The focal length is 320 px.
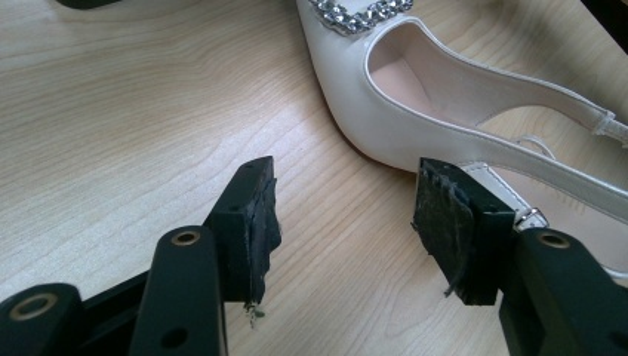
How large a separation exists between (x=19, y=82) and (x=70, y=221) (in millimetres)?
68

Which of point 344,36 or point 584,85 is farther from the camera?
point 584,85

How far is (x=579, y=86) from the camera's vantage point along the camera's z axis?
1.066ft

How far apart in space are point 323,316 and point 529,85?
0.515 feet

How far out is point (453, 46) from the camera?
26.9 centimetres

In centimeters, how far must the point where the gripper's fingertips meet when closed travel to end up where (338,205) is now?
6.8

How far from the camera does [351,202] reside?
0.597 ft

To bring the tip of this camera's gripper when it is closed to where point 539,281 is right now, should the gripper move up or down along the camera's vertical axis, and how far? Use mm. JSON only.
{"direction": "down", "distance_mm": 17}

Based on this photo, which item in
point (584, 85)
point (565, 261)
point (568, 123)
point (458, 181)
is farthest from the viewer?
point (584, 85)

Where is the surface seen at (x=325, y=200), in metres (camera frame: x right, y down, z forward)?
(0.006, 0.012, 0.176)

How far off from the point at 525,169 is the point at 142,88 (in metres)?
0.179

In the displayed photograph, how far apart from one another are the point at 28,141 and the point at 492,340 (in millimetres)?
254

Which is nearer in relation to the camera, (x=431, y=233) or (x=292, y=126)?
(x=431, y=233)

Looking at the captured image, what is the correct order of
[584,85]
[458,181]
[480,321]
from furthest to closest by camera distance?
[584,85]
[480,321]
[458,181]

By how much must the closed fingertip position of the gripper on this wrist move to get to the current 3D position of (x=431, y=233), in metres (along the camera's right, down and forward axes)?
(0.025, 0.015, -0.015)

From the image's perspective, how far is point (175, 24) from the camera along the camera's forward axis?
0.588 ft

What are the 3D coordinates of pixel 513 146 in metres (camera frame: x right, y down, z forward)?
(0.082, -0.013, 0.131)

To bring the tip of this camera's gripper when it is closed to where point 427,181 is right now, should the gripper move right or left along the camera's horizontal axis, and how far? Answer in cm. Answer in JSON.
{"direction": "right", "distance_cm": 2.5}

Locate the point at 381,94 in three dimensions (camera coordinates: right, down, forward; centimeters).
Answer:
(3.4, -4.2, 16.3)

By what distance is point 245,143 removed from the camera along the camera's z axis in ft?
0.558

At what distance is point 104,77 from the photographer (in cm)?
15.5

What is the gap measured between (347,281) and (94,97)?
15.2 cm

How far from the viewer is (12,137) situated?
5.23 inches

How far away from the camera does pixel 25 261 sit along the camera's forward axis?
0.397 feet

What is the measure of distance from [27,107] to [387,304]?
19.2cm

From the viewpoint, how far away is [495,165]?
0.139 metres

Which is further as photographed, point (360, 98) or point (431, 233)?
point (360, 98)
